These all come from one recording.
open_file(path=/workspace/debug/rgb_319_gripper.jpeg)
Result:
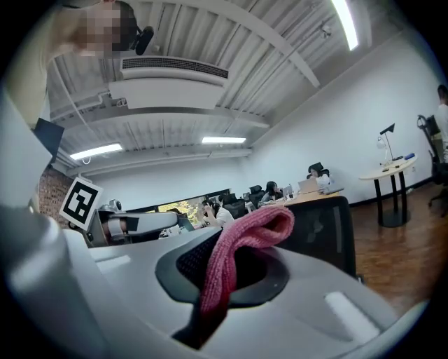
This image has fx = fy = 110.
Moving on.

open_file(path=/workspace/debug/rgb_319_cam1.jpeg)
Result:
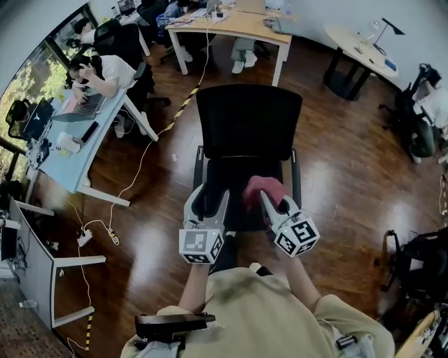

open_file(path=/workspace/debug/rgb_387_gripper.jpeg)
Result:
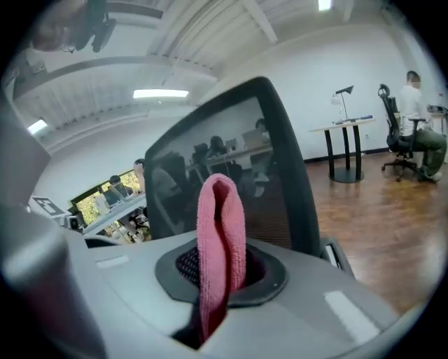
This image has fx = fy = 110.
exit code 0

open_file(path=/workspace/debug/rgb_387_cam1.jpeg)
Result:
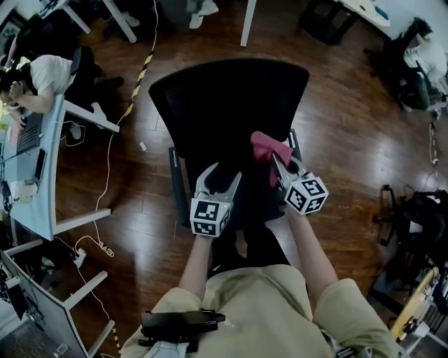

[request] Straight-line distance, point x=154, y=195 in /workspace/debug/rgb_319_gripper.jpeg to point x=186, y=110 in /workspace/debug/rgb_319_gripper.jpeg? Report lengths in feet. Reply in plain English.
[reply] Point x=186, y=110 in /workspace/debug/rgb_319_gripper.jpeg lies at a distance from point x=154, y=195 in /workspace/debug/rgb_319_gripper.jpeg of about 8.1 feet.
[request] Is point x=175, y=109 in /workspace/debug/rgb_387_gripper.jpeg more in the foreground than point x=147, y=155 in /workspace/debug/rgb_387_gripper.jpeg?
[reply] Nope.
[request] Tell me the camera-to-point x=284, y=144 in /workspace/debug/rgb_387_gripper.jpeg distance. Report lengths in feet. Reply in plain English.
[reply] Point x=284, y=144 in /workspace/debug/rgb_387_gripper.jpeg has a depth from the camera of 0.5 feet.
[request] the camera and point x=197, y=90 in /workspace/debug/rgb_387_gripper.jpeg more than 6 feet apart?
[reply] Yep.
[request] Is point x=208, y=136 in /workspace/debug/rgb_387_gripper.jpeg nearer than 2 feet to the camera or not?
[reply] Yep.
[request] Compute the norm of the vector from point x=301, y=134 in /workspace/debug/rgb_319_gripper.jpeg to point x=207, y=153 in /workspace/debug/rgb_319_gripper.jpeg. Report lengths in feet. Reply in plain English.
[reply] Taking depth into account, point x=301, y=134 in /workspace/debug/rgb_319_gripper.jpeg and point x=207, y=153 in /workspace/debug/rgb_319_gripper.jpeg are 8.3 feet apart.
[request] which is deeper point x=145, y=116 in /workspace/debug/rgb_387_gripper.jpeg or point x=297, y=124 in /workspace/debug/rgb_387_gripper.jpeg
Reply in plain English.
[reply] Depth comparison of point x=145, y=116 in /workspace/debug/rgb_387_gripper.jpeg and point x=297, y=124 in /workspace/debug/rgb_387_gripper.jpeg: the farther is point x=145, y=116 in /workspace/debug/rgb_387_gripper.jpeg.
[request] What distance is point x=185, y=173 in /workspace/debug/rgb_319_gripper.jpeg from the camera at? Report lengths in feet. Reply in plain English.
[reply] The z-distance from the camera to point x=185, y=173 in /workspace/debug/rgb_319_gripper.jpeg is 10.8 feet.
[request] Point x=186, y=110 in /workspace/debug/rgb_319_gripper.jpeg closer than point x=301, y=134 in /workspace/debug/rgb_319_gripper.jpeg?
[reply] Yep.
